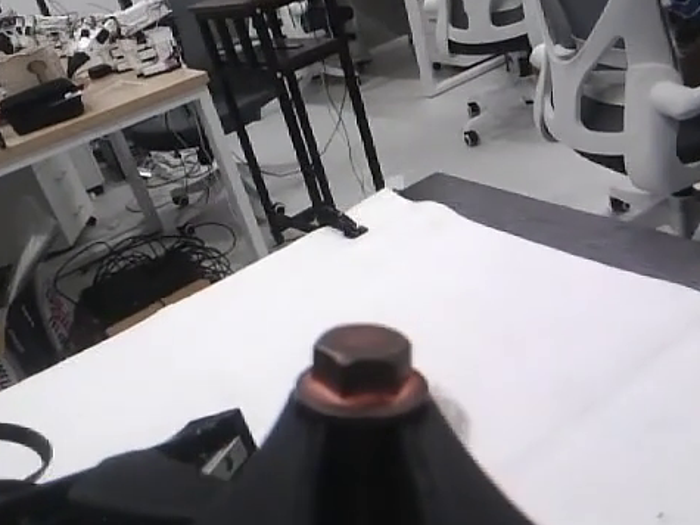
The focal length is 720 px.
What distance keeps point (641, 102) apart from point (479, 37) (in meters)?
1.405

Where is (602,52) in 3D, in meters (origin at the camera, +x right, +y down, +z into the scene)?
(0.518, -0.432, 1.478)

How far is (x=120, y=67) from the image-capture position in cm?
201.9

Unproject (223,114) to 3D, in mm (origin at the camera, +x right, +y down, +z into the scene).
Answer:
(-424, -496, 2423)

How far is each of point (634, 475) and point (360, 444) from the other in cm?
35.2

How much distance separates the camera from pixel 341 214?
2.602ft

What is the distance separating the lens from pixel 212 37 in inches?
90.79

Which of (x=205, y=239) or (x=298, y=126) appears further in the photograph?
(x=205, y=239)

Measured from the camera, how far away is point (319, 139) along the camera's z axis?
3.247 m

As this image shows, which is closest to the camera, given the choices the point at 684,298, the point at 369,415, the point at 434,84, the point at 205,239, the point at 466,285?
the point at 369,415

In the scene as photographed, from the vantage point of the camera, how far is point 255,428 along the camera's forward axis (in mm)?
526

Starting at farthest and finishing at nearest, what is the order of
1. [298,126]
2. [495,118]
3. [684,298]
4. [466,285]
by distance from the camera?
1. [495,118]
2. [298,126]
3. [466,285]
4. [684,298]

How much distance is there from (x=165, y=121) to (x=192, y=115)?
0.132m

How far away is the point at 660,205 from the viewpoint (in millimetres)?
1960

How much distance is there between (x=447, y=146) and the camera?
302.2cm

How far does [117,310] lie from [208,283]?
0.270 metres

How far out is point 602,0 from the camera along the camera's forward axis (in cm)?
143.5

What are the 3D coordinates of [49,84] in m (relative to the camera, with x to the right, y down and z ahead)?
(-0.698, -0.413, 1.697)

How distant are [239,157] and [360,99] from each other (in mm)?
613

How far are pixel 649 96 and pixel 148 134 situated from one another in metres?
1.851

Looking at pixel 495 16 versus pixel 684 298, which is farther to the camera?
pixel 495 16

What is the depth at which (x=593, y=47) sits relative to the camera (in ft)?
4.879

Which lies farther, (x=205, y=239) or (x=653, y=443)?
(x=205, y=239)
